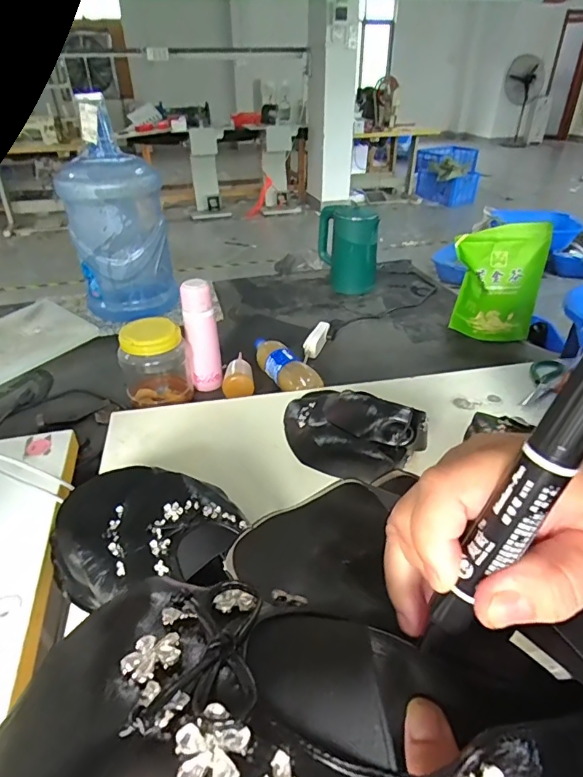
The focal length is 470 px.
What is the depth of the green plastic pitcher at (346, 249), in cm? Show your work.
Edge pixels: (350, 204), (345, 295)
Physical size ~ 27.8 cm
Size in pixels = sqrt((350 - 345)**2 + (295 - 204)**2) = 91 px
Distance = focal length * physical size / size in pixels = 470 * 27.8 / 91 = 143.6 cm
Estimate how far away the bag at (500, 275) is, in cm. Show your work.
Edge pixels: (501, 225), (502, 342)
Physical size ~ 28.8 cm
Size in pixels = sqrt((502 - 501)**2 + (342 - 225)**2) = 117 px
Distance = focal length * physical size / size in pixels = 470 * 28.8 / 117 = 115.7 cm
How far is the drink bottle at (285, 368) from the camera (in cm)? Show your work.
Edge pixels: (259, 339), (318, 388)
Physical size ~ 16.9 cm
Size in pixels = sqrt((318 - 259)**2 + (388 - 339)**2) = 77 px
Distance = focal length * physical size / size in pixels = 470 * 16.9 / 77 = 103.2 cm
